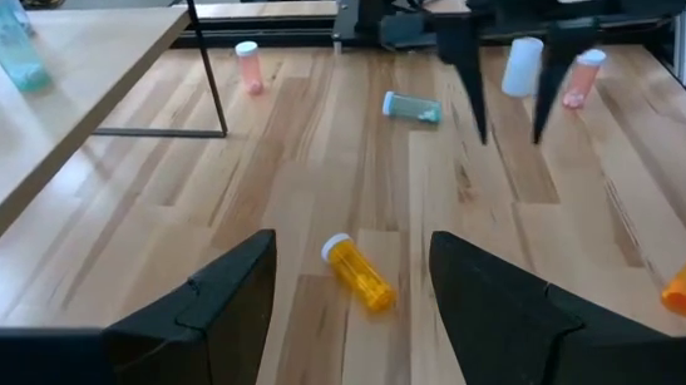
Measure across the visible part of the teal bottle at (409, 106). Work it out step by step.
True size: about 6.4 cm
Endpoints: (382, 103), (441, 111)
Size in pixels = sqrt((441 - 382)^2 + (111 - 103)^2) = 60 px
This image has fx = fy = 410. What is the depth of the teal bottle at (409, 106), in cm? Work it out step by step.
Depth = focal length * true size / size in pixels = 410 * 6.4 / 60 = 43.7 cm
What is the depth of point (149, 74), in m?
0.582
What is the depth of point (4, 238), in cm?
37.1
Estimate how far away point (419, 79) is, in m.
0.514
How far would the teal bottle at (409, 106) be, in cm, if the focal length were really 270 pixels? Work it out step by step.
Depth = focal length * true size / size in pixels = 270 * 6.4 / 60 = 28.8 cm
